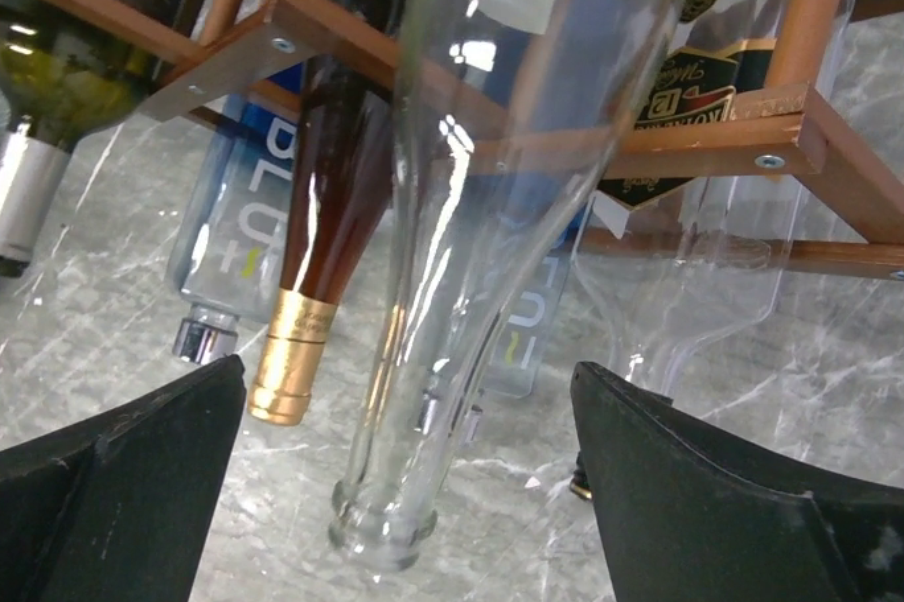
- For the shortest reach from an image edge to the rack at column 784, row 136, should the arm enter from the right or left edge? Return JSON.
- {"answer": "right"}
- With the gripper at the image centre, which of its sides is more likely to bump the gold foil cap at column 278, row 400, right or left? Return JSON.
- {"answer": "left"}
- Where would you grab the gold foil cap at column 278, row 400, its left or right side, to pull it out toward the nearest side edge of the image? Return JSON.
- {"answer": "left"}
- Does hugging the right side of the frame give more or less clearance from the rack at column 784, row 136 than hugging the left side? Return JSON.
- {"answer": "less"}
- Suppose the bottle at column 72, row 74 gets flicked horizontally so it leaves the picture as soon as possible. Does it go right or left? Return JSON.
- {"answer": "left"}
